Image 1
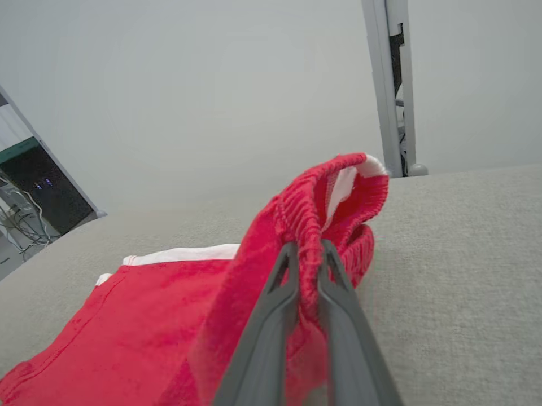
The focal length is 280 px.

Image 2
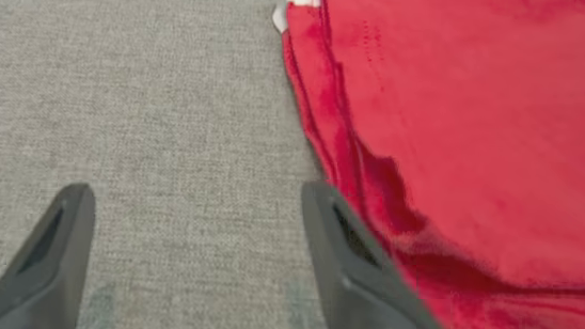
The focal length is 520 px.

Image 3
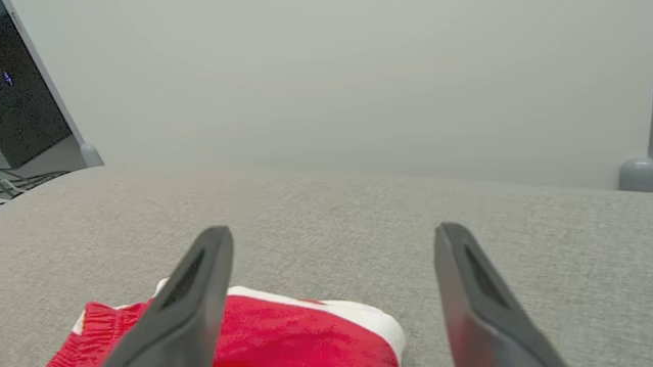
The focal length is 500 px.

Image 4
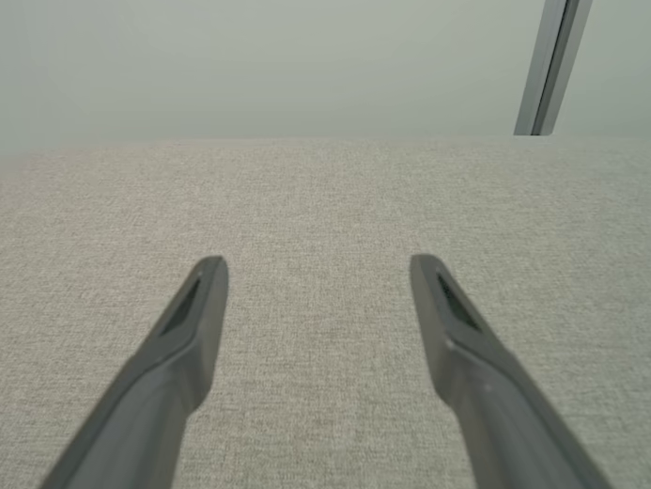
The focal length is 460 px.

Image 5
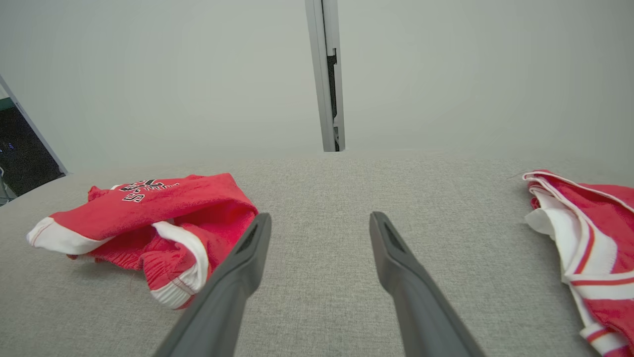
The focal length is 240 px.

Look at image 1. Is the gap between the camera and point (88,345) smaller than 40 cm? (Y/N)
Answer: Y
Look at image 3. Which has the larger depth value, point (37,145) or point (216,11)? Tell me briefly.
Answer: Point (37,145), by depth.
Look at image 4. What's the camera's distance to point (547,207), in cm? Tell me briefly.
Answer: Close to 30.2 cm.
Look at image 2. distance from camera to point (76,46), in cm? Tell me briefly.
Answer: 18.0 cm from the camera.
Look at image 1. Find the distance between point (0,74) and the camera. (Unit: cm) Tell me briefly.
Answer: Somewhere near 83.2 cm.
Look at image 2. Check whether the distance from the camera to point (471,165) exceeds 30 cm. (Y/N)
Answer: N
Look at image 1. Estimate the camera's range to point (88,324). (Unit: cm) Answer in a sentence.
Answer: I'd estimate 25.8 cm.
